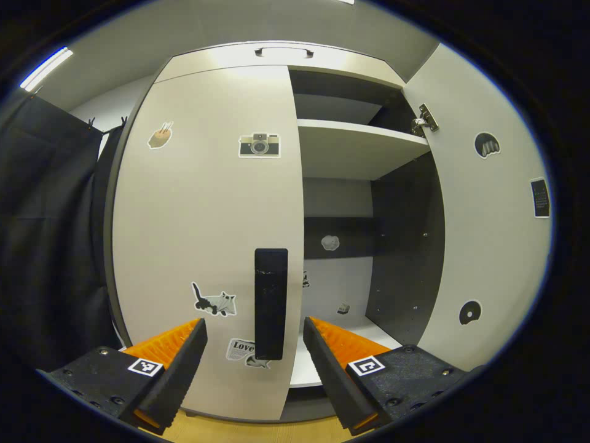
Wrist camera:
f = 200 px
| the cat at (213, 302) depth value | 19.3cm |
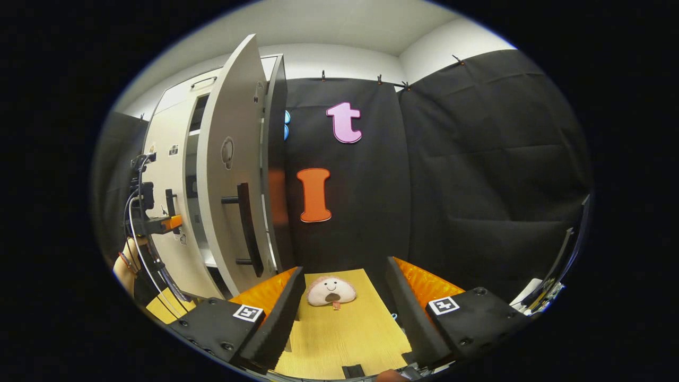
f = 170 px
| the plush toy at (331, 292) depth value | 25.0cm |
